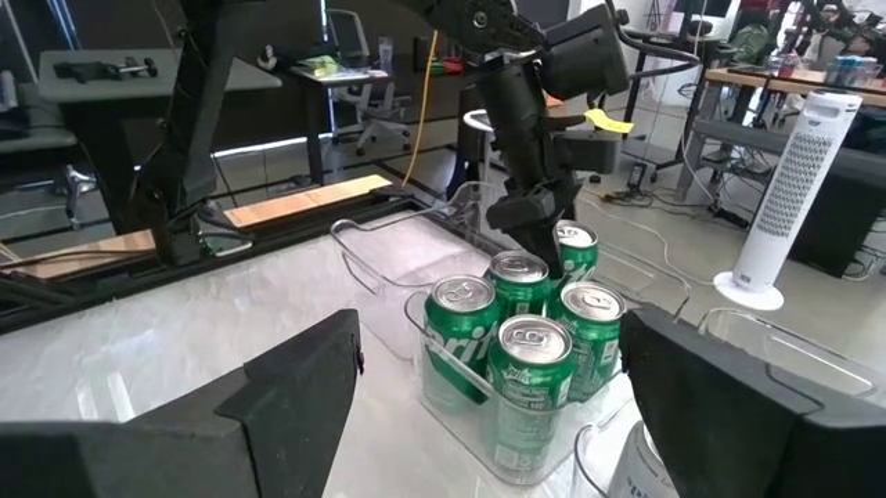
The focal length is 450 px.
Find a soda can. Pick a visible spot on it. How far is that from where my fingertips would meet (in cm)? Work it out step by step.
Where the fingertips would meet: at (493, 327), depth: about 10.9 cm
Soda can: at (463, 310), depth: about 36.4 cm
Forward = object depth - fingertip depth = 36.4 - 10.9 = 25.5 cm
Right of the fingertips: about 0.0 cm
Down from the fingertips: about 3.0 cm
Distance = sqrt(forward^2 + right^2 + down^2) = sqrt(25.5^2 + 0.0^2 + 3.0^2) = 25.7 cm
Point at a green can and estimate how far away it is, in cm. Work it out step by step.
Location: (518, 269)
Opposite edges: (494, 286), (548, 279)
Apparent size = sqrt((548 - 494)^2 + (286 - 279)^2) = 54 px
Actual size: about 4.9 cm
Distance = focal length * actual size / apparent size = 450 * 4.9 / 54 = 40.8 cm
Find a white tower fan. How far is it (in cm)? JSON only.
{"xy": [745, 284], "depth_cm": 187.4}
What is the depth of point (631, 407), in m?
0.454
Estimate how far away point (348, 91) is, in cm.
375.5
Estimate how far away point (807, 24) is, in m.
2.436
